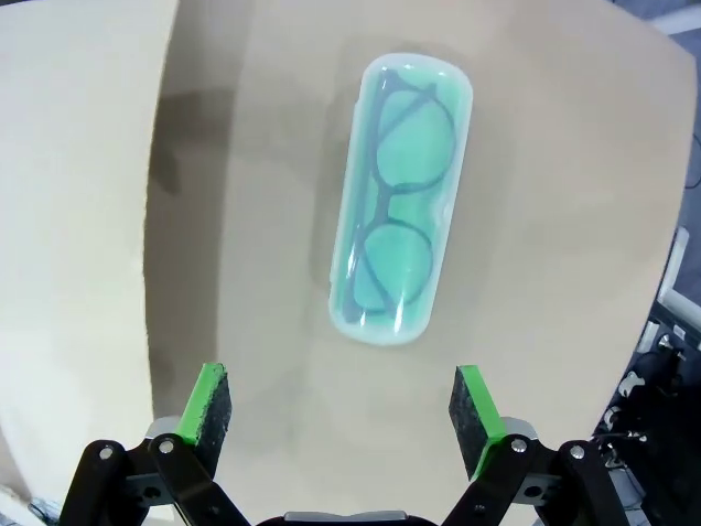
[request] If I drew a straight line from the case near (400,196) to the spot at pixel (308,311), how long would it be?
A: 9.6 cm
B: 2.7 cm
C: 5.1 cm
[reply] A
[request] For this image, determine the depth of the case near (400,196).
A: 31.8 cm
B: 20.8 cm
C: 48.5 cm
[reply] B
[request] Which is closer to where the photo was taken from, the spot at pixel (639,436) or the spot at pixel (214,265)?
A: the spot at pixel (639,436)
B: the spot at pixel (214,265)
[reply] B
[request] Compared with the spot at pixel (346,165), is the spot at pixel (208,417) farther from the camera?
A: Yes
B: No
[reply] B
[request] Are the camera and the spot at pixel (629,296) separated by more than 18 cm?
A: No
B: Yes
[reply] B
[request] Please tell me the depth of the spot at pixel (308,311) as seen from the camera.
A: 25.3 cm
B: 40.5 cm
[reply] A
